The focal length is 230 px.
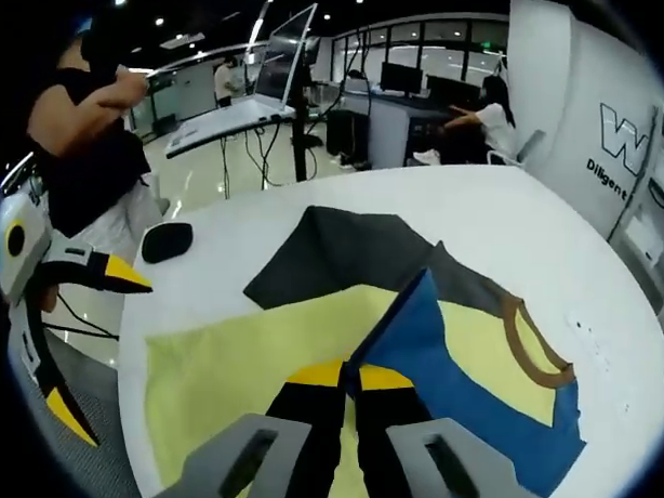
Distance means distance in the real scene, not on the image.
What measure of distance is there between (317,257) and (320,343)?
0.359 ft

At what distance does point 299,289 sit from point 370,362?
14.3 cm

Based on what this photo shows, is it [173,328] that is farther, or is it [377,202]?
[377,202]

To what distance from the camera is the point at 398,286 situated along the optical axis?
0.240 metres

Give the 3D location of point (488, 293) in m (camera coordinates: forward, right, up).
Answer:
(0.226, 0.188, -0.053)

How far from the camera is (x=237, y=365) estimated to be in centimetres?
17.3

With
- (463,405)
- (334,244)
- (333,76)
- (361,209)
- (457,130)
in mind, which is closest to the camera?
(463,405)

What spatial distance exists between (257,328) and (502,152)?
77.62 inches

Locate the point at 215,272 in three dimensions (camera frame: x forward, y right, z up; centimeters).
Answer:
(25.6, -14.4, -2.8)

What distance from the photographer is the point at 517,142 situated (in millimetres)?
1403

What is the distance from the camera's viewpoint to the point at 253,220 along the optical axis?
0.333 m

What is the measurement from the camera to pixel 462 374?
15.9cm

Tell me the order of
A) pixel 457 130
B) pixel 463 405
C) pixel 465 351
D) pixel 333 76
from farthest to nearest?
pixel 333 76 > pixel 457 130 > pixel 465 351 > pixel 463 405

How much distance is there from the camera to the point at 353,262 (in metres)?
0.262

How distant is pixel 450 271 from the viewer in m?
0.254

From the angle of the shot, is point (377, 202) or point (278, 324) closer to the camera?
point (278, 324)

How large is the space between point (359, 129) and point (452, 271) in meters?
2.245

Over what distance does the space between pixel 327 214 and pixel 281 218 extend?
0.263ft

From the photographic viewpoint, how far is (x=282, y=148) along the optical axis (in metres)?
2.795

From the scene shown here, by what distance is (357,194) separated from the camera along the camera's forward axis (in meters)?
0.388

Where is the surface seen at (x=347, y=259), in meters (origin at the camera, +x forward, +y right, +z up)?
(0.265, 0.018, -0.012)

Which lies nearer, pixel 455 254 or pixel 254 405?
pixel 254 405

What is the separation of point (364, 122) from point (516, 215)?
6.818ft
